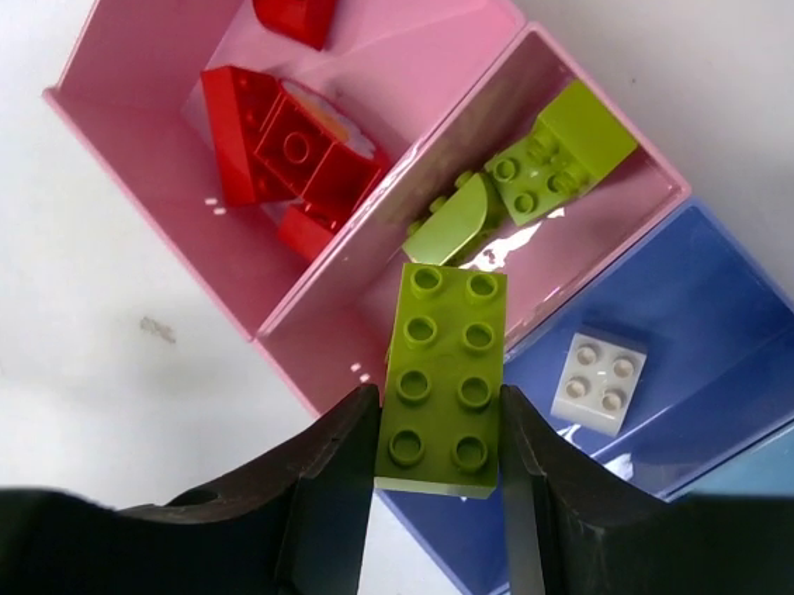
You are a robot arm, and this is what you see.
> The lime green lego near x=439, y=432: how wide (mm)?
That'd be about 30 mm.
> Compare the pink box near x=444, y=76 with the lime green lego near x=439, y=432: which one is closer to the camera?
It's the lime green lego.
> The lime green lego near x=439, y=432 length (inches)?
Somewhere around 2.4 in.
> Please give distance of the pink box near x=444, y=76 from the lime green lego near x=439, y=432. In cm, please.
approx 18.0 cm
